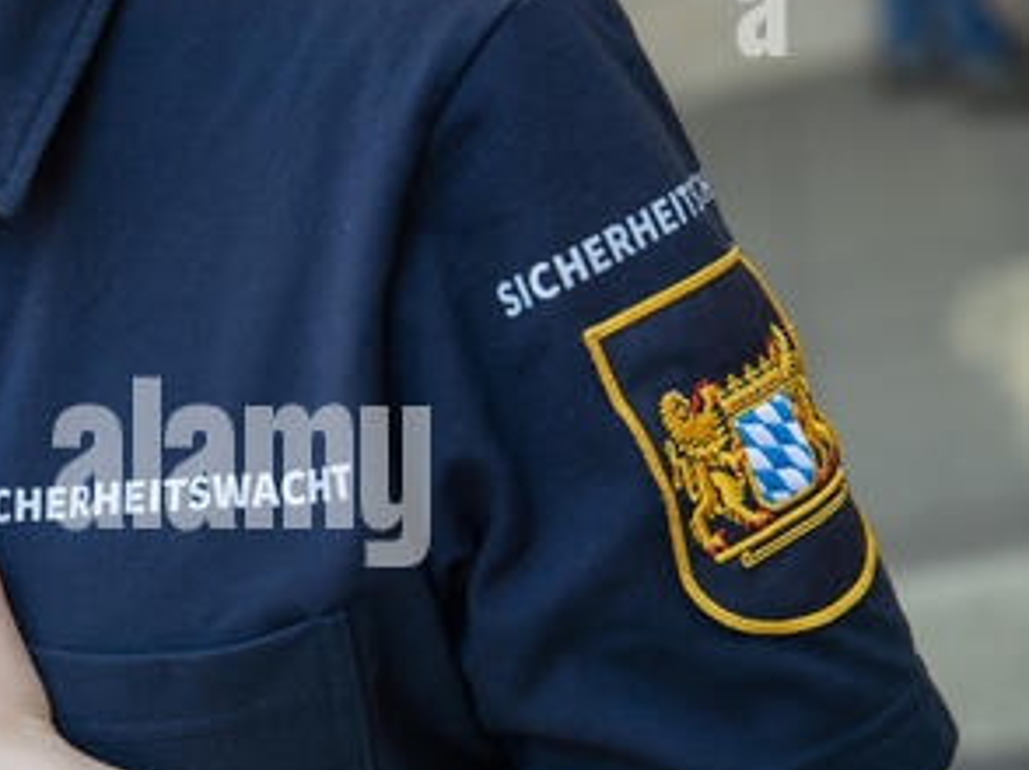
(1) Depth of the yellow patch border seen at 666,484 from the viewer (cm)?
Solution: 68.5 centimetres
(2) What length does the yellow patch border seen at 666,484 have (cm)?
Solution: 9.5 centimetres
